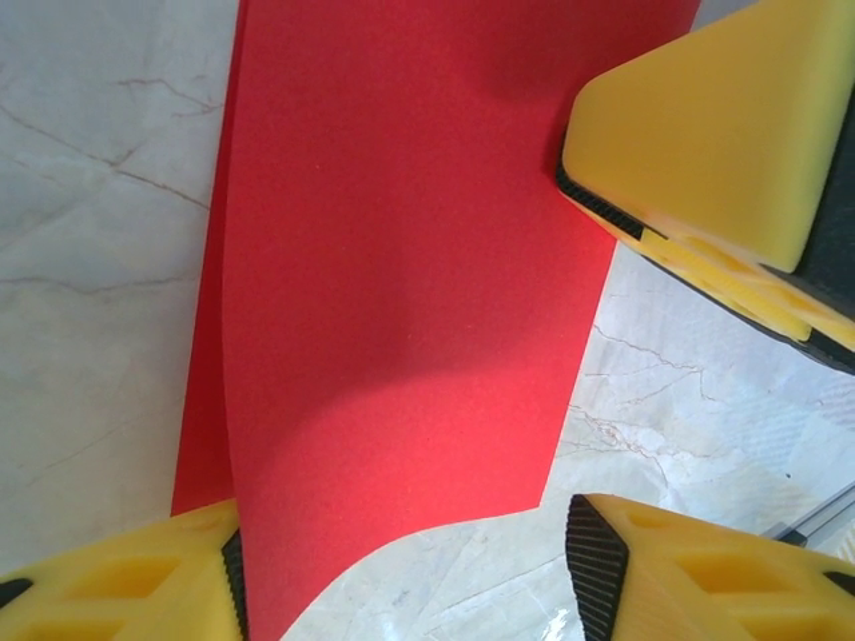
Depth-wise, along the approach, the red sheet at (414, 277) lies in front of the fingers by 2.5 centimetres.
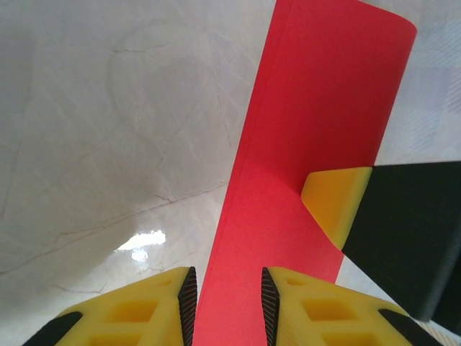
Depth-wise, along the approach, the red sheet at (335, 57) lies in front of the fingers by 8.4 centimetres.
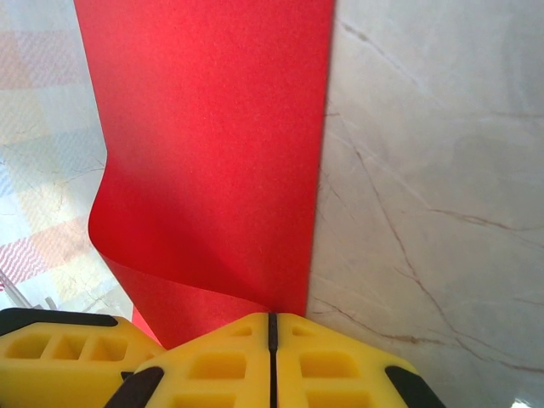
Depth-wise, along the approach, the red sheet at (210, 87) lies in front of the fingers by 1.8 centimetres.
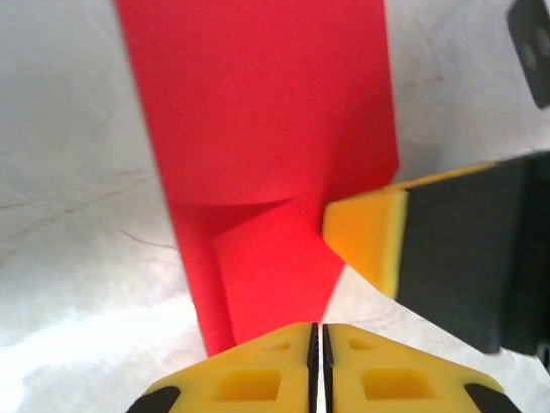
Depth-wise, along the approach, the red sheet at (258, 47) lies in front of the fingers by 6.7 centimetres.
